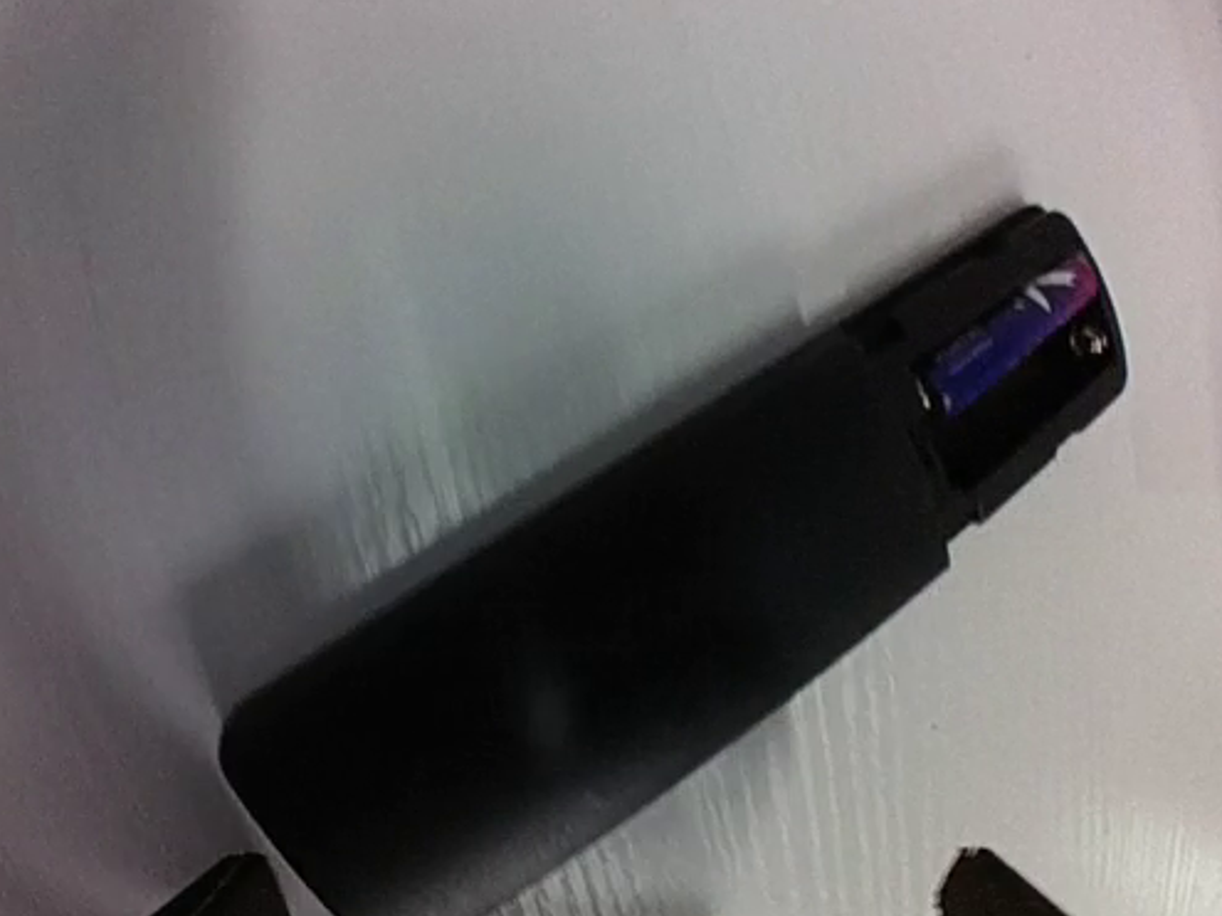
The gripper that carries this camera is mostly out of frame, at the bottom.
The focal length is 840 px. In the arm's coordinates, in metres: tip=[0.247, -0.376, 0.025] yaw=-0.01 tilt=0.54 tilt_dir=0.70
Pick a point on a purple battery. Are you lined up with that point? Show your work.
Purple battery: at (968, 369)
Spot straight below the gripper: (553, 845)
Offset right in the picture ≈ 0.058 m
Offset up in the picture ≈ 0.067 m
Picture right, in the arm's axes = (cos(yaw), sin(yaw)) = (cos(-0.01), sin(-0.01)) = (1.000, -0.010)
Picture up, in the arm's axes = (-sin(yaw), cos(yaw)) = (0.010, 1.000)
Move = offset right × picture right + offset up × picture up = 0.058 × (1.000, -0.010) + 0.067 × (0.010, 1.000) = (0.059, 0.066) m
New position = tip + move = (0.247, -0.376) + (0.059, 0.066) = (0.306, -0.310) m
Length of the move = √(0.059² + 0.066²) = 0.089 m
Lined up (within 0.02 m)? 0.089 ≥ 0.02, so no
